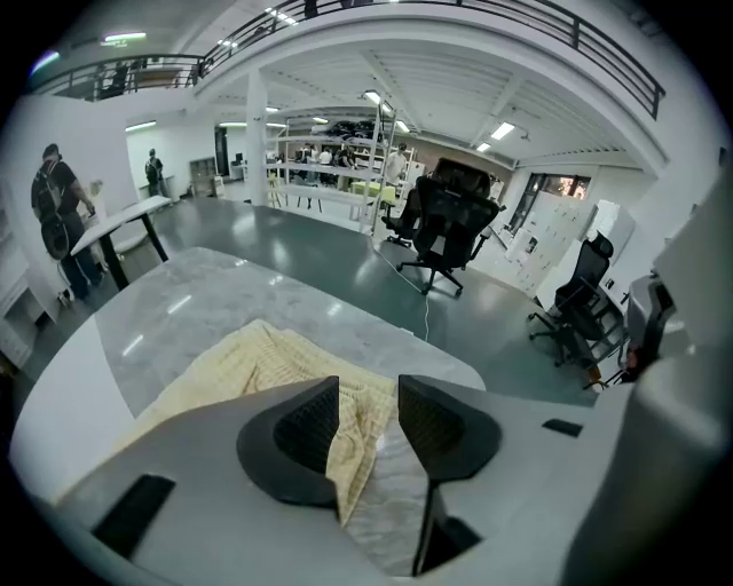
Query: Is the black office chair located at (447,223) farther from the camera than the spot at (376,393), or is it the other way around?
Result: The black office chair located at (447,223)
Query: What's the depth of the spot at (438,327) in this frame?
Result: About 1265mm
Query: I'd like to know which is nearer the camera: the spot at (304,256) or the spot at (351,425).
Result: The spot at (351,425)
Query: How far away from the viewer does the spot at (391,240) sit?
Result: About 2657mm
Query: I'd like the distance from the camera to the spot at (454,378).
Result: About 201mm
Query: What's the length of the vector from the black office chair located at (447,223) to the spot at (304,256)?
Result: About 1356mm
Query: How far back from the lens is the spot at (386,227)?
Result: About 2432mm
